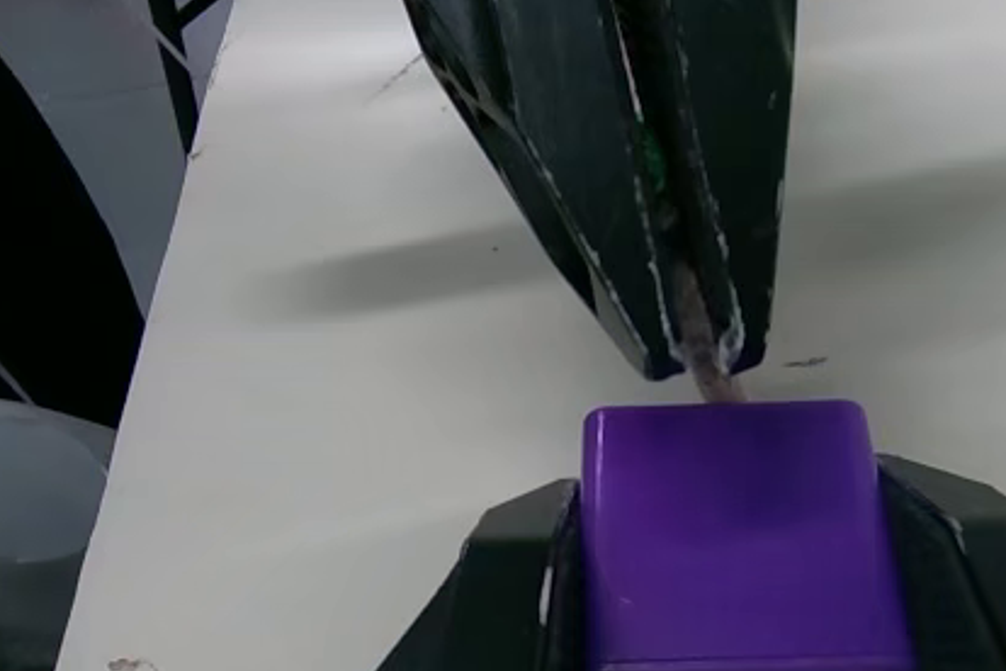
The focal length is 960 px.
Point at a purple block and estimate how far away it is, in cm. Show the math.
Location: (744, 540)
Edge pixels: (586, 594), (897, 584)
Apparent size = √((897 - 586)² + (594 - 584)²) = 311 px
True size ≈ 2.6 cm
Depth = focal length · true size / apparent size = 960 · 2.6 / 311 = 8.0 cm
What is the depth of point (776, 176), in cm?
7.2
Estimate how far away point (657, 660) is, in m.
0.077
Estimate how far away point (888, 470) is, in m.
0.090
